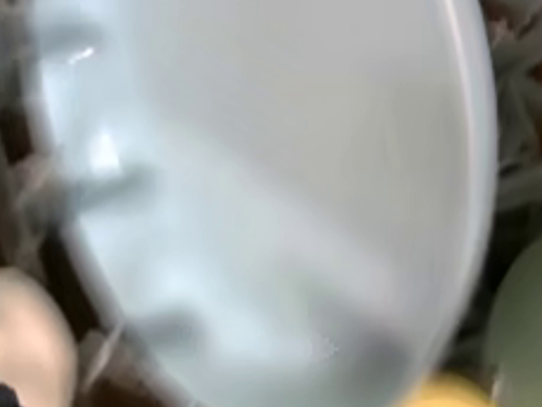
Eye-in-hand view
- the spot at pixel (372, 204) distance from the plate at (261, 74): 4.6 centimeters
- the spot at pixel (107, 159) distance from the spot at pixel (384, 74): 11.4 centimeters
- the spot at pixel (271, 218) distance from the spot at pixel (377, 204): 4.0 centimeters
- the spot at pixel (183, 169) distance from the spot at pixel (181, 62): 3.2 centimeters
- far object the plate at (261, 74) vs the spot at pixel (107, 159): the spot at pixel (107, 159)
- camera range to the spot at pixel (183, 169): 22.9 centimeters
